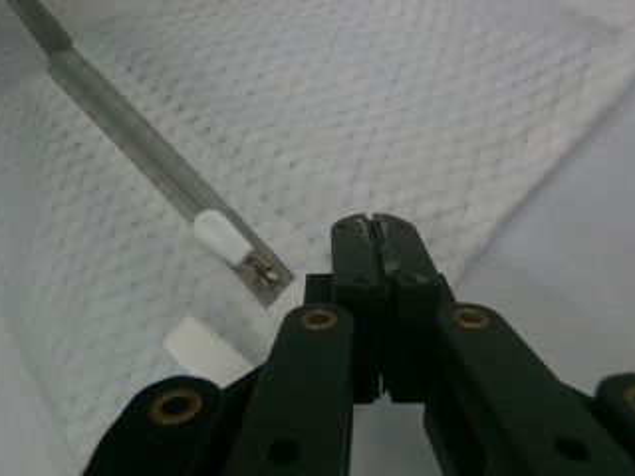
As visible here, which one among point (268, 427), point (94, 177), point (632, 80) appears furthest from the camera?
point (94, 177)

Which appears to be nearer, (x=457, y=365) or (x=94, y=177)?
(x=457, y=365)

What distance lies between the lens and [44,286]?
157 millimetres

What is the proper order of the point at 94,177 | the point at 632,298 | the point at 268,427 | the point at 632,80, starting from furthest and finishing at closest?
the point at 94,177 > the point at 632,80 > the point at 632,298 > the point at 268,427

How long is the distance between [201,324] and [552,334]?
0.090 metres

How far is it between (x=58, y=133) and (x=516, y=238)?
178 mm

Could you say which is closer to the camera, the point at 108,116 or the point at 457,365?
the point at 457,365

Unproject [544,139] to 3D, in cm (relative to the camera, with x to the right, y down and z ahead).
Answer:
(6.9, -3.0, 12.6)

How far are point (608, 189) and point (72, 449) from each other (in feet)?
0.569

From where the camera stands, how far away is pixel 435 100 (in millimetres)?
142

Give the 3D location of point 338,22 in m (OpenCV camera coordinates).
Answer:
(0.008, -0.083, 0.166)

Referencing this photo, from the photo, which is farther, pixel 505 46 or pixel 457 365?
pixel 505 46

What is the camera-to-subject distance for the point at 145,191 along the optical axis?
0.157 m

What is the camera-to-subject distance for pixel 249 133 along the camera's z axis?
6.16 inches

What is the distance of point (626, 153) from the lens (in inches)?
4.65

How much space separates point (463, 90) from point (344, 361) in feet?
0.370

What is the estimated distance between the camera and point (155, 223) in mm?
150

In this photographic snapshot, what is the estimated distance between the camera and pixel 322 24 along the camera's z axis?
16.8 centimetres

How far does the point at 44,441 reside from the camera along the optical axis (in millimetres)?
137

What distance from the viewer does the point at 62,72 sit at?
0.654 feet

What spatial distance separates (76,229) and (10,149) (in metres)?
0.061

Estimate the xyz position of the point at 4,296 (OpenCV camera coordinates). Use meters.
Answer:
(-0.113, 0.021, 0.163)

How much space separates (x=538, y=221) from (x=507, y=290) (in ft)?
0.074
